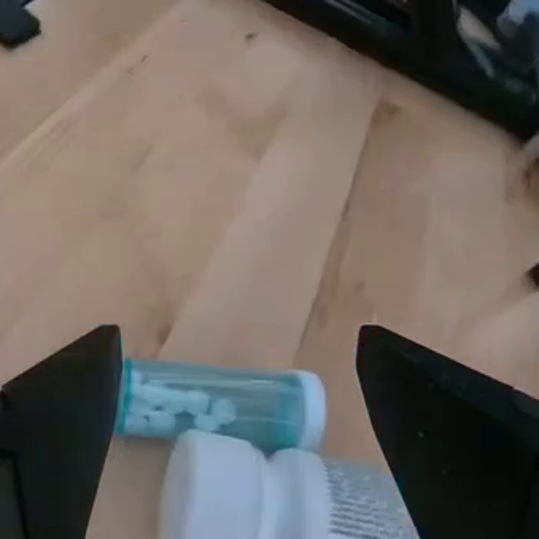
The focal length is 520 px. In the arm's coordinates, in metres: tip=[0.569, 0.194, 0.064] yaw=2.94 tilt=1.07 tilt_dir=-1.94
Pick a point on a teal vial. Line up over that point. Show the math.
Teal vial: at (217, 404)
Spot straight below the gripper: (171, 440)
Offset right in the image ≈ 0.013 m
Offset up in the image ≈ 0.011 m
Image right, in the arm's axes = (cos(yaw), sin(yaw)) = (cos(2.94), sin(2.94)) = (-0.980, 0.200)
Image up, in the arm's axes = (-sin(yaw), cos(yaw)) = (-0.200, -0.980)
Move = offset right × image right + offset up × image up = 0.013 × (-0.980, 0.200) + 0.011 × (-0.200, -0.980) = (-0.015, -0.008) m
Target = tip + move = (0.569, 0.194) + (-0.015, -0.008) = (0.554, 0.186) m
Distance to move = √((-0.015)² + (-0.008)²) = 0.017 m
Lined up before moving (within 0.02 m)? 0.017 < 0.02, so yes
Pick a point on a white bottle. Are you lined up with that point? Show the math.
White bottle: at (263, 474)
Spot straight below the gripper: (171, 440)
Offset right in the image ≈ 0.021 m
Offset up in the image ≈ -0.013 m
Image right, in the arm's axes = (cos(yaw), sin(yaw)) = (cos(2.94), sin(2.94)) = (-0.980, 0.200)
Image up, in the arm's axes = (-sin(yaw), cos(yaw)) = (-0.200, -0.980)
Move = offset right × image right + offset up × image up = 0.021 × (-0.980, 0.200) + (-0.013) × (-0.200, -0.980) = (-0.018, 0.017) m
Target = tip + move = (0.569, 0.194) + (-0.018, 0.017) = (0.551, 0.211) m
Distance to move = √((-0.018)² + 0.017²) = 0.025 m
Lined up (within 0.02 m)? 0.025 ≥ 0.02, so no
